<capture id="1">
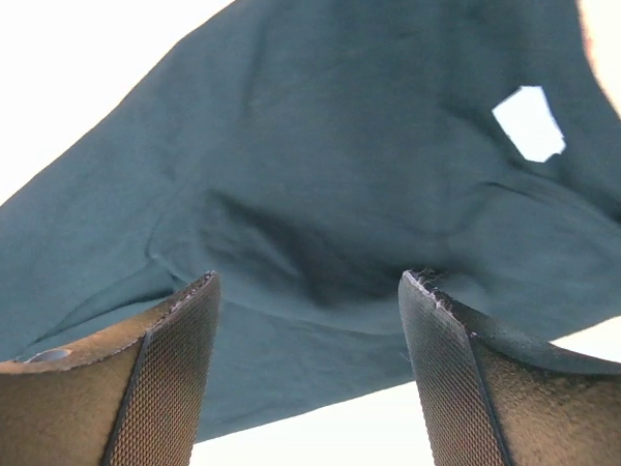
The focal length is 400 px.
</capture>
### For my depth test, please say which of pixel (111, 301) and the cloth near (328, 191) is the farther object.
pixel (111, 301)

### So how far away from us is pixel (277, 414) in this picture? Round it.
around 0.31 meters

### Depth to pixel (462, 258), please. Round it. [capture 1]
around 0.24 meters

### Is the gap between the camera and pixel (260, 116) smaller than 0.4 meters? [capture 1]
yes

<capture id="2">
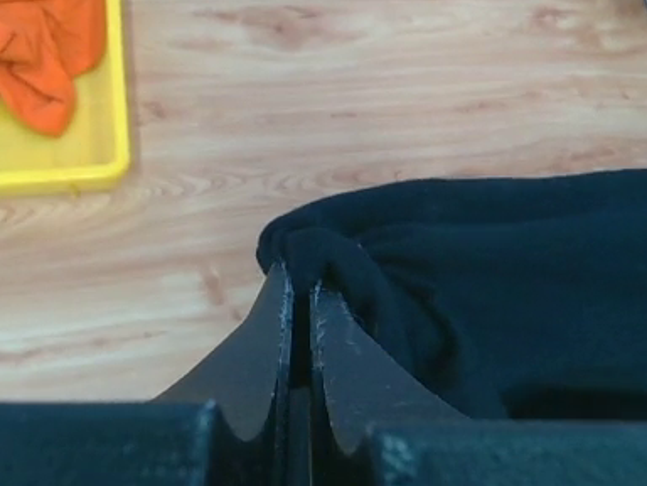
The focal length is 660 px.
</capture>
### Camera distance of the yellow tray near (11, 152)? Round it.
around 0.57 meters

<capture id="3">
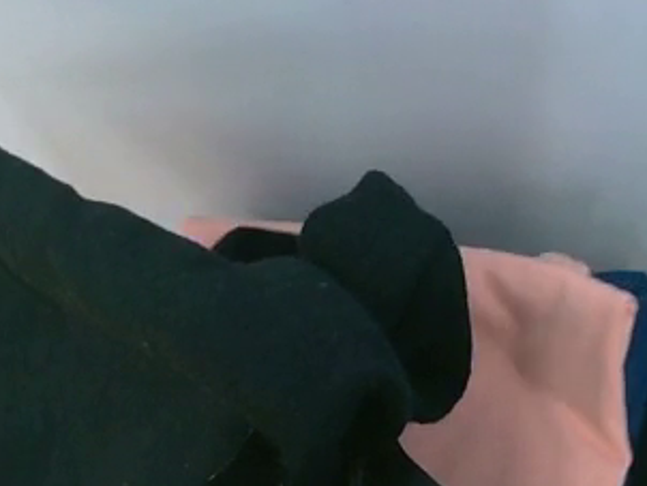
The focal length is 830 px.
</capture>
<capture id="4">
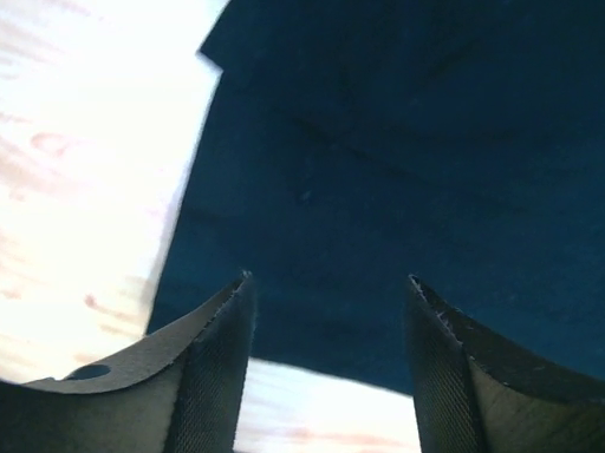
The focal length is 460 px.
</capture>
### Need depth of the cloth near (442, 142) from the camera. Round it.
around 0.20 meters

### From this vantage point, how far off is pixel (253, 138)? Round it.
around 0.20 meters

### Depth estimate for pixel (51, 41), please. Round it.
around 0.19 meters

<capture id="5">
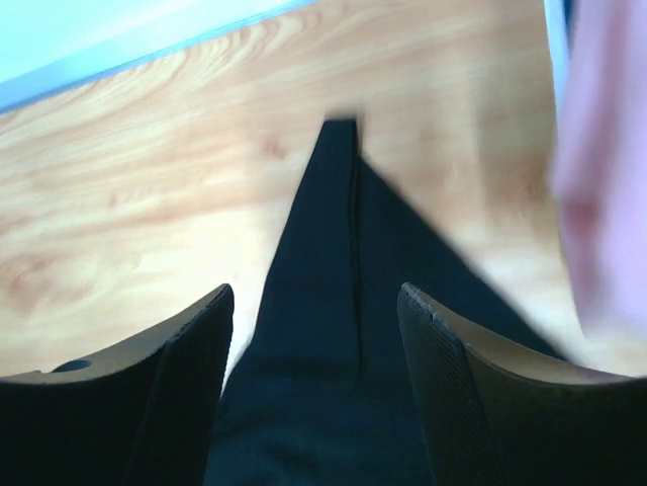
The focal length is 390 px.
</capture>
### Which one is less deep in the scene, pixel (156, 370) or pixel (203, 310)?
pixel (156, 370)

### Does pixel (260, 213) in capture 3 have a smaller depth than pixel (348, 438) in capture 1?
no

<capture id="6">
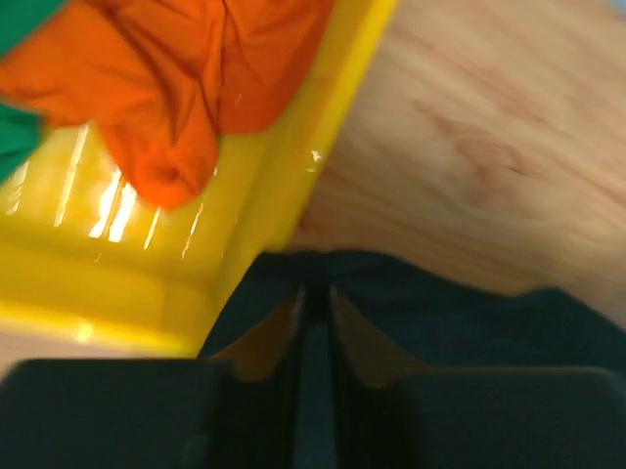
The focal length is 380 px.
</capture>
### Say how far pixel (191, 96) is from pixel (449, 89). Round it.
around 0.19 meters

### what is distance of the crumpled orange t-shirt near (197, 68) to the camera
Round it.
around 0.20 meters

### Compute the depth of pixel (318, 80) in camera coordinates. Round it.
around 0.22 meters

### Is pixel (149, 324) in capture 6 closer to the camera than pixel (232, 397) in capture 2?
no

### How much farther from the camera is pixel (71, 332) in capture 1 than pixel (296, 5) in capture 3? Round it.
0.05 meters

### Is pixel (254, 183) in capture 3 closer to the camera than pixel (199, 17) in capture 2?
yes

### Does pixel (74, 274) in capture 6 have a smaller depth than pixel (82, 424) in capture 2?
no

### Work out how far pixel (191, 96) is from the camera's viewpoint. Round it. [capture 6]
around 0.21 meters

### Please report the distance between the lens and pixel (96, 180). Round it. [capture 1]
around 0.29 meters

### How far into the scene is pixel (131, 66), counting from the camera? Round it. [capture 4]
around 0.19 meters

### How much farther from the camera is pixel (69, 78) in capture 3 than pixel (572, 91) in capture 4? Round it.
0.14 meters

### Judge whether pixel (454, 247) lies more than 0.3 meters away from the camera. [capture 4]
no

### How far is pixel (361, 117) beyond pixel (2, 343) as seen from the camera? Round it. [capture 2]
around 0.13 meters

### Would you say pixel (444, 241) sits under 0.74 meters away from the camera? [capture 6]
yes

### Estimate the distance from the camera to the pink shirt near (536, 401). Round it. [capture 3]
around 0.32 meters

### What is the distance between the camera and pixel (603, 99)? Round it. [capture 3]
around 0.32 meters

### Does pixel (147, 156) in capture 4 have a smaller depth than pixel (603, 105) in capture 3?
yes

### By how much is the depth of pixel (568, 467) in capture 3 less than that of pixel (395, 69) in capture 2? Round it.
0.37 meters

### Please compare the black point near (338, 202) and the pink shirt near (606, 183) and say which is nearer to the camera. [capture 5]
the pink shirt

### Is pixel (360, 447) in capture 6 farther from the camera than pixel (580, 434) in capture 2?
yes

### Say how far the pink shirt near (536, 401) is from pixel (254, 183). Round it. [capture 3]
around 0.16 meters

